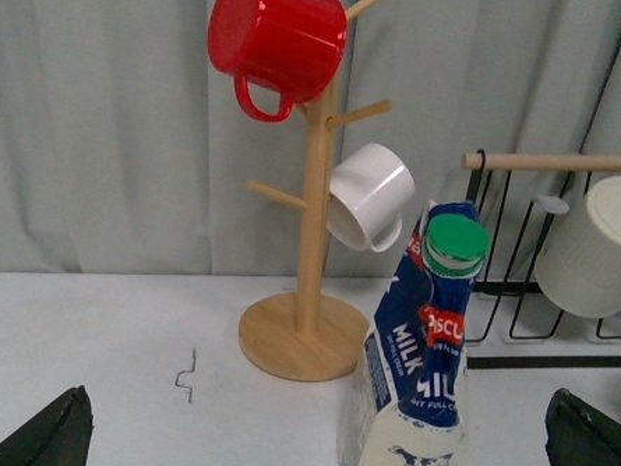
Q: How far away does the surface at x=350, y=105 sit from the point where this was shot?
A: 19.9 inches.
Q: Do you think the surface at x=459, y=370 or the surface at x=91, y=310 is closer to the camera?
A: The surface at x=459, y=370.
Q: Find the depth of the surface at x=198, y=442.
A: 15.9 inches.
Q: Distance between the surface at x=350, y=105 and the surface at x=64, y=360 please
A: 13.4 inches.
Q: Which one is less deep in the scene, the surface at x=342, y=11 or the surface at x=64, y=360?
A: The surface at x=342, y=11.
